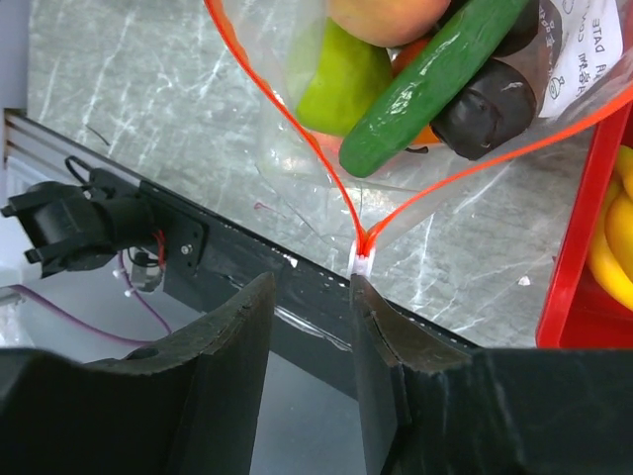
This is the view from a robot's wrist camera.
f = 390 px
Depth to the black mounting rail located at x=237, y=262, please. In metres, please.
roughly 0.447 m
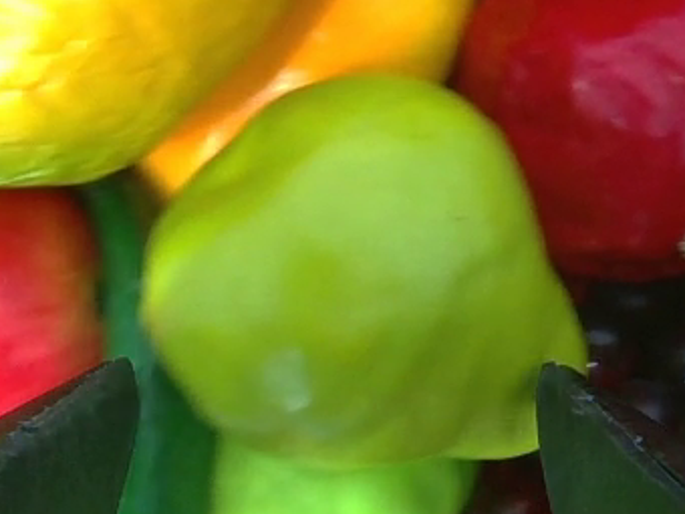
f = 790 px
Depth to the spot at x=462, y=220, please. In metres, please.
roughly 0.125 m
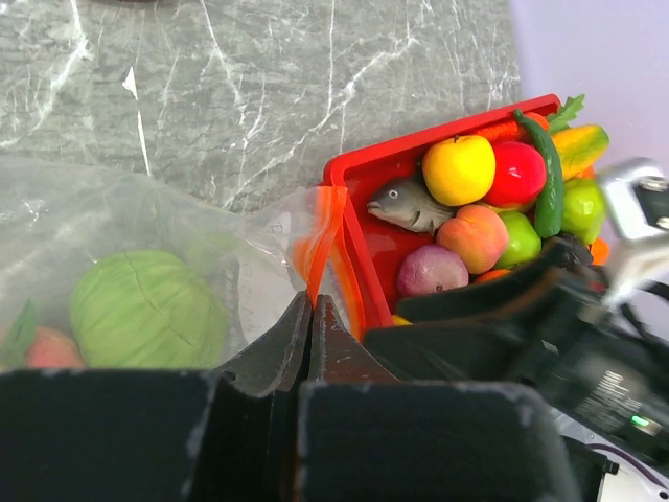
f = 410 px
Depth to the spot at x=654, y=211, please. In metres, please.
roughly 0.193 m
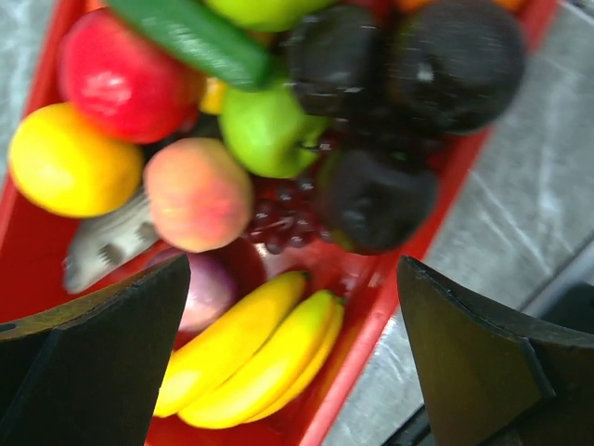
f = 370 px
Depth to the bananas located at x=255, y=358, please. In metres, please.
roughly 0.253 m
